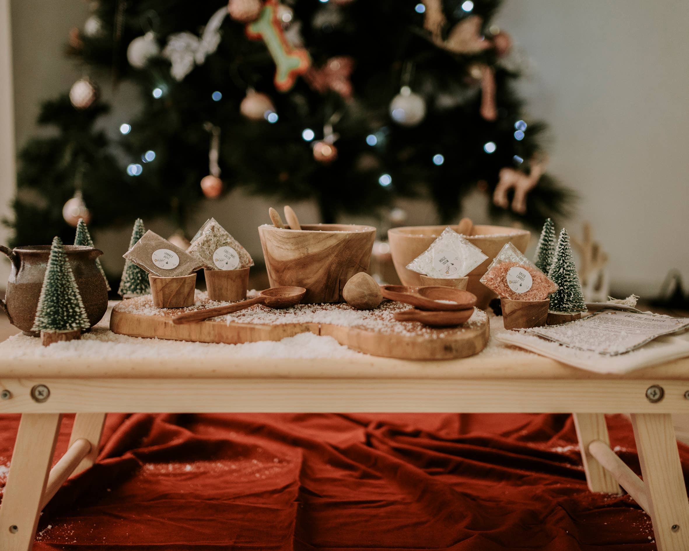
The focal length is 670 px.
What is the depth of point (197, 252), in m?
0.669
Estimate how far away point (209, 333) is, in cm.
60.3
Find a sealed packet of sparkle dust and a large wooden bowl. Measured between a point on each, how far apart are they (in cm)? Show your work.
Sealed packet of sparkle dust: pixel (448, 257), depth ≈ 67.1 cm
Large wooden bowl: pixel (479, 238), depth ≈ 71.3 cm
Offset in the image plane ≈ 4.5 cm
Depth offset = 71.3 - 67.1 = 4.2 cm
Total distance = sqrt(offset in the image plane^2 + depth offset^2) = sqrt(4.5^2 + 4.2^2) = 6.2 cm
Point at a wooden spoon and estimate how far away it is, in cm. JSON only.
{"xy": [262, 298], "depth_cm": 65.3}
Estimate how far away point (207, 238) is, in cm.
68.0
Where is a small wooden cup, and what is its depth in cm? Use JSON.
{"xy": [446, 282], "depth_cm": 65.2}
